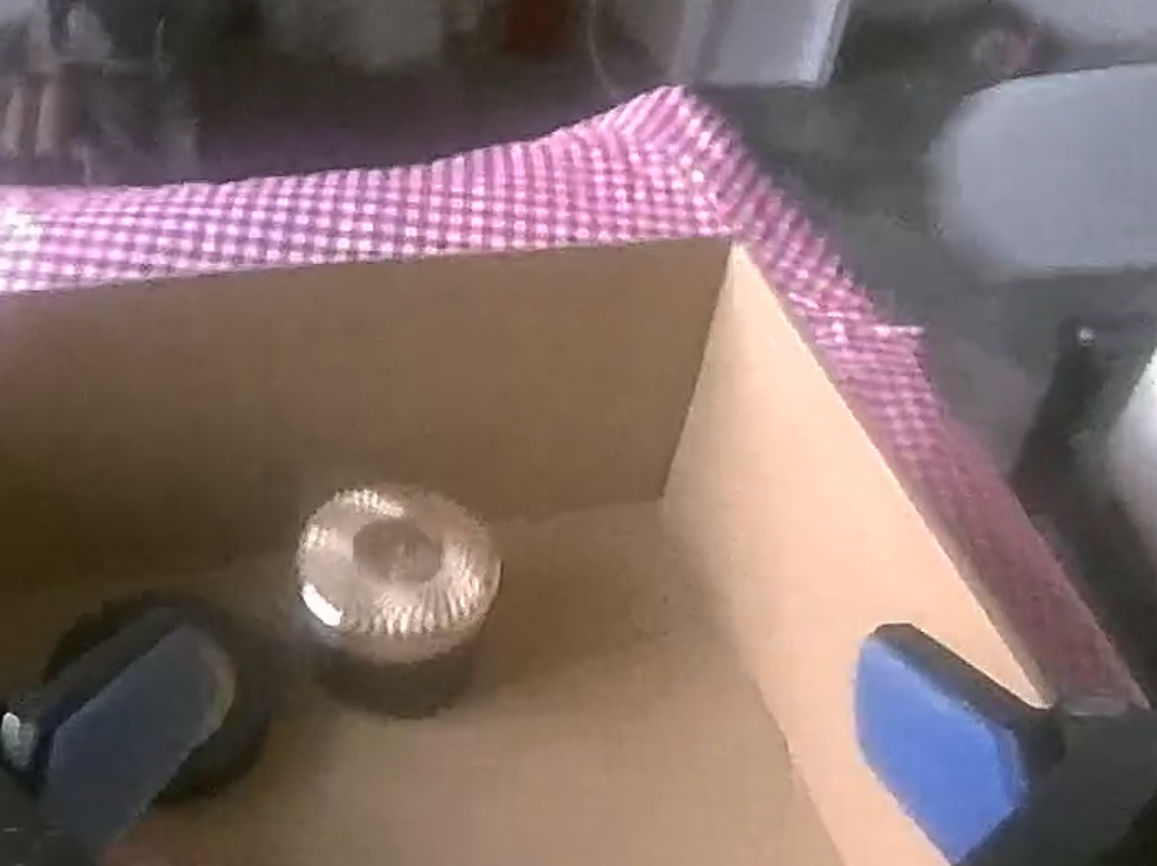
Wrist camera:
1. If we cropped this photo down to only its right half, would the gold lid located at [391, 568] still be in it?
No
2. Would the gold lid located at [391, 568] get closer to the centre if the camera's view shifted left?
Yes
